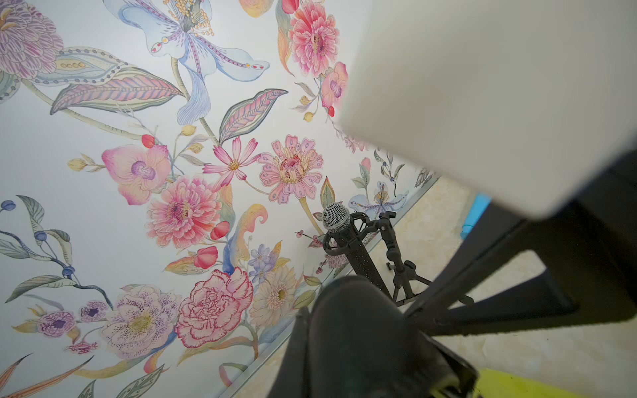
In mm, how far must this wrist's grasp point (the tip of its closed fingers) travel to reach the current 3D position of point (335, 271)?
517

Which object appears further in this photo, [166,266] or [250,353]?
[250,353]

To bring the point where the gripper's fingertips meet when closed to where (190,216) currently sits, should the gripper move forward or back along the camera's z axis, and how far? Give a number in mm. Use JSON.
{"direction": "forward", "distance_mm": 298}

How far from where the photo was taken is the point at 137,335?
1.235ft

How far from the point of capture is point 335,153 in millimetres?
535

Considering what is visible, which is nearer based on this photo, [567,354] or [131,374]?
[567,354]

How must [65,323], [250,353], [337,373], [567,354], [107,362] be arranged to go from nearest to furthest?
1. [337,373]
2. [567,354]
3. [65,323]
4. [107,362]
5. [250,353]

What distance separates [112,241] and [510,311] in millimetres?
466

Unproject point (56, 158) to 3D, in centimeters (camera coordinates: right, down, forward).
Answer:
(-34.9, -4.4, 30.0)

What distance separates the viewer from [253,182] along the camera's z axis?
0.44 meters

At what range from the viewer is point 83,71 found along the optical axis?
301mm

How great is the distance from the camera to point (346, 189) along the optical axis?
1.869ft

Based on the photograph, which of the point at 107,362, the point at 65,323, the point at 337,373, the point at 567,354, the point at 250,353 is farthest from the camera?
the point at 250,353

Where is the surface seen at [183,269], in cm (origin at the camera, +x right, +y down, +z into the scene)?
(-23.4, 12.5, 39.8)

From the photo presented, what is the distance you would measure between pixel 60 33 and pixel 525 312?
1.689ft

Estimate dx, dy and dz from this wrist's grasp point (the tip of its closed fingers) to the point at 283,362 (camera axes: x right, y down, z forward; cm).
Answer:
(-0.9, -0.4, -2.9)

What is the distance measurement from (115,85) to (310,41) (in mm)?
345

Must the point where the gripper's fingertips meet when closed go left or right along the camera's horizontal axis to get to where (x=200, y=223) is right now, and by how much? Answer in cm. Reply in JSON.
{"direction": "left", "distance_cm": 20.7}

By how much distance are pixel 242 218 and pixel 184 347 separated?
0.806 ft

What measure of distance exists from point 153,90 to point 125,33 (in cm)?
7.4

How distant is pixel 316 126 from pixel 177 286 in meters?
0.40

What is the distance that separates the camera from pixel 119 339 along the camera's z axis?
14.34 inches

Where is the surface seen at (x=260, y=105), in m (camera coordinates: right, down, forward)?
(-0.106, -0.158, 0.429)

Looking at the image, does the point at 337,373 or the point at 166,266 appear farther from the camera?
the point at 166,266

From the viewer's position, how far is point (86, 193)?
1.051ft

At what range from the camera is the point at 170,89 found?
35.3 centimetres

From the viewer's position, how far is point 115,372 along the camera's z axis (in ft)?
1.21
